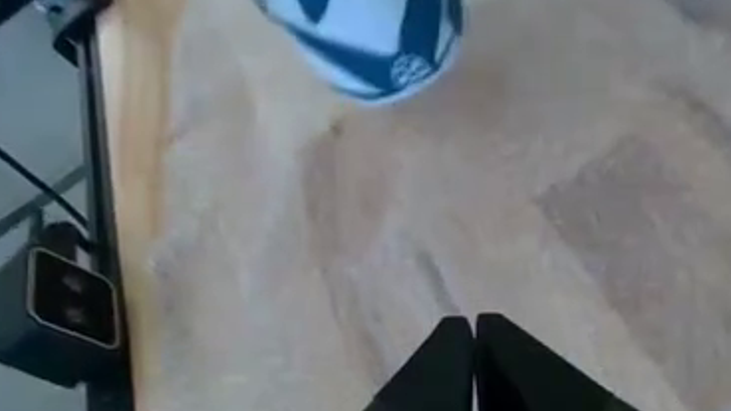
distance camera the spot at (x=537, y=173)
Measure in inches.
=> 9.5 inches.
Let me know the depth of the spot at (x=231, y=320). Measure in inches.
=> 11.0 inches.
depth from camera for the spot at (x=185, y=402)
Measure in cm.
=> 26.6 centimeters.
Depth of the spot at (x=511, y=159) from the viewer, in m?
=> 0.251 meters.
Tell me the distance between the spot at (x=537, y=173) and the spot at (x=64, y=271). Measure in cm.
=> 20.6 centimeters.
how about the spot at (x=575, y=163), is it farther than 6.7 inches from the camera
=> Yes.
